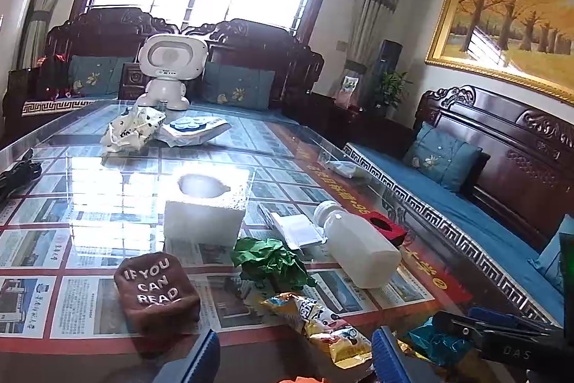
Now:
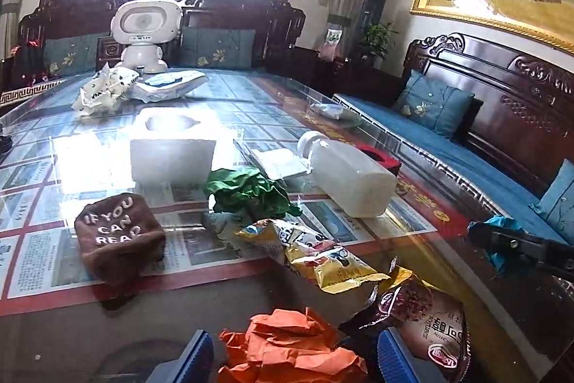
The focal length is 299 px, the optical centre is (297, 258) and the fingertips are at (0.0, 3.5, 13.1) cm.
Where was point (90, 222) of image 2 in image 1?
[130, 277]
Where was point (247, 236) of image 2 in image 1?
[270, 306]
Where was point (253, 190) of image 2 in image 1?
[277, 263]
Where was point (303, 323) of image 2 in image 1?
out of view
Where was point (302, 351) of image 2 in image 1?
out of view
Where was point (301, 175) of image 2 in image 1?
[316, 244]
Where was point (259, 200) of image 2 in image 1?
[282, 273]
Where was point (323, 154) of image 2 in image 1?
[337, 227]
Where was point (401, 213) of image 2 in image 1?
[403, 282]
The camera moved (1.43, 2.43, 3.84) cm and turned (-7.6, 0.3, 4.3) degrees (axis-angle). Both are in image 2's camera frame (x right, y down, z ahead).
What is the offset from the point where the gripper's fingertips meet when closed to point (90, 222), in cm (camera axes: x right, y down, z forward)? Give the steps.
Same point in image 1: (130, 277)
Lens distortion: too large to triangulate
Depth by eye ≈ 18.5 cm
Right of the camera ≈ -15.6 cm
Down from the camera ≈ -2.8 cm
From the fingertips = (right, down, depth) − fingertips = (-15.6, -2.8, 18.5) − (0.0, 3.5, 13.1) = (-15.6, -6.3, 5.4) cm
Would the fingertips close on that exact spot? no
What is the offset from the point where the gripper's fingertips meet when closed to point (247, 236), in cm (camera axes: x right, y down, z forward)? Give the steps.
Same point in image 1: (270, 306)
Lens distortion: small
Without the rotation = (270, 306) rotated by (7.6, -0.3, -4.3) degrees = (271, 268)
Shift in y = 268 − 236 = 32 px
Pixels from centre = 268 − 258 = 10 px
Depth = (focal length × move down − pixels from centre × move ahead) ÷ shift = (299 × 2.43 − 10 × 3.84) ÷ 32 = (726.57 − 38.4) ÷ 32 = 688.17 ÷ 32 = 21.5 cm
Right of the camera = (x − centre x) × depth ÷ focal length = (247 − 297) × 21.5 ÷ 299 = -3.6 cm
Down from the camera = (y − centre y) × depth ÷ focal length = (236 − 258) × 21.5 ÷ 299 = -1.6 cm
From the fingertips = (right, down, depth) − fingertips = (-3.6, -1.6, 21.5) − (0.0, 3.5, 13.1) = (-3.6, -5.1, 8.4) cm
Would the fingertips close on that exact spot? no
